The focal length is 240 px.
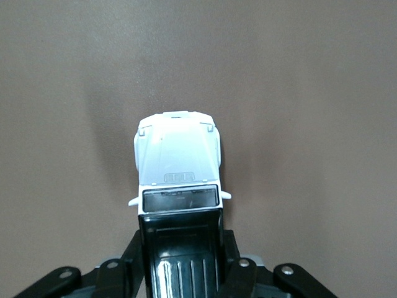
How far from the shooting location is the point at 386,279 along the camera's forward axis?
0.608 feet

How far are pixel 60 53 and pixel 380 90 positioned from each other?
0.715 ft

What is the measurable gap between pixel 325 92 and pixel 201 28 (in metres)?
0.095

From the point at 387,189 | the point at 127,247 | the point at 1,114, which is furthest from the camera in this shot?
the point at 387,189

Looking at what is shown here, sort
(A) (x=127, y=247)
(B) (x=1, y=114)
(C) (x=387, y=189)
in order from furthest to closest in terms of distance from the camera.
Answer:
(C) (x=387, y=189)
(B) (x=1, y=114)
(A) (x=127, y=247)

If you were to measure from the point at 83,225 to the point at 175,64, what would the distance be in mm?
128

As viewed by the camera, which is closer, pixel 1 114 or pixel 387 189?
pixel 1 114

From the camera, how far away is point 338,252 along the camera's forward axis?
18.1 centimetres

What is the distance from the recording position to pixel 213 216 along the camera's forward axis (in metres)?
0.124

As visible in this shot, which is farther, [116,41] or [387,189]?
[387,189]

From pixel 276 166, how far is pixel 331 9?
0.112 m

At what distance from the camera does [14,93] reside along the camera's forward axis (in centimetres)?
15.4

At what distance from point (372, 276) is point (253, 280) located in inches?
5.70

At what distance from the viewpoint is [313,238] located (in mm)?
178

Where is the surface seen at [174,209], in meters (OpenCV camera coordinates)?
(-0.013, 0.030, 0.123)

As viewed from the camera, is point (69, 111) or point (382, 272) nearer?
point (69, 111)

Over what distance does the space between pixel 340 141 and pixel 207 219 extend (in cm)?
11.5

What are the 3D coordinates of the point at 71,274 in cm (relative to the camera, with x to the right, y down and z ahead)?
(-5.8, 5.5, 10.7)

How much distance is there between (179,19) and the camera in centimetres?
15.5

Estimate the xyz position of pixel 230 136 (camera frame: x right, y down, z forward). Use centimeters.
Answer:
(2.1, -1.0, 16.6)

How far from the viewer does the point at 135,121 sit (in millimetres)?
161

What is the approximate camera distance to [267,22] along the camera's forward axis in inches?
6.22

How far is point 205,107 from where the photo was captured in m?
0.162
